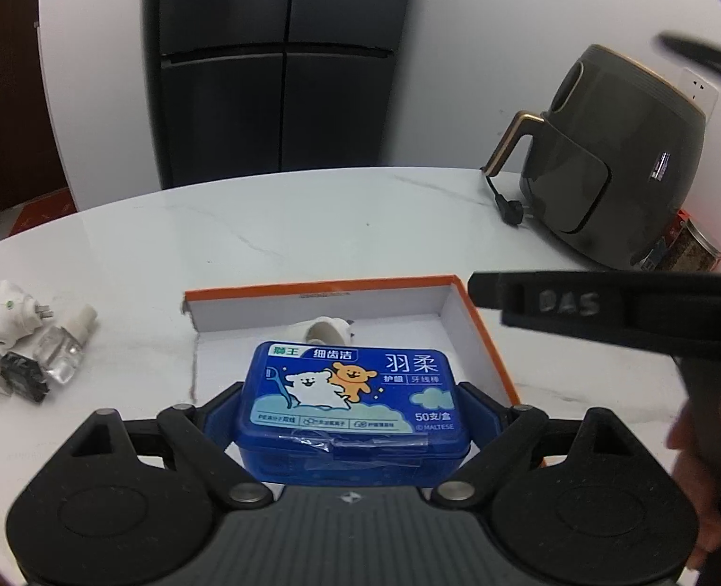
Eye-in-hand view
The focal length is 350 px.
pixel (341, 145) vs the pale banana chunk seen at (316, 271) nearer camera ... Not in view.
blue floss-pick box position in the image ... (353, 395)
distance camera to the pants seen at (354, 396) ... No pants visible.
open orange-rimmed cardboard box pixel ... (483, 334)
